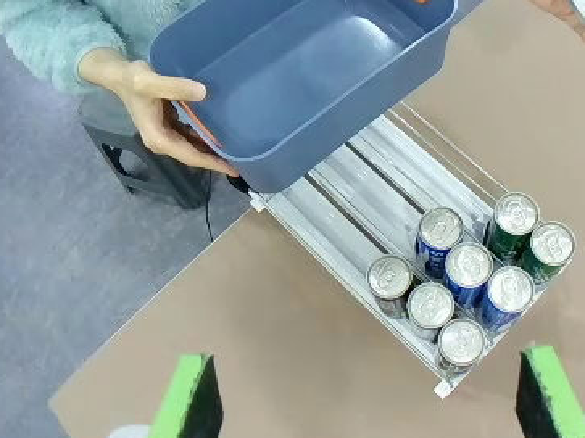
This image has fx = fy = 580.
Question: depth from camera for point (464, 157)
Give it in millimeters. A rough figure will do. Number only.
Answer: 794

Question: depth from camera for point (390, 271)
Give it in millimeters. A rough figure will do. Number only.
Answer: 638

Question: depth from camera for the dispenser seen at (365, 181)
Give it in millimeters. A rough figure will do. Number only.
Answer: 809

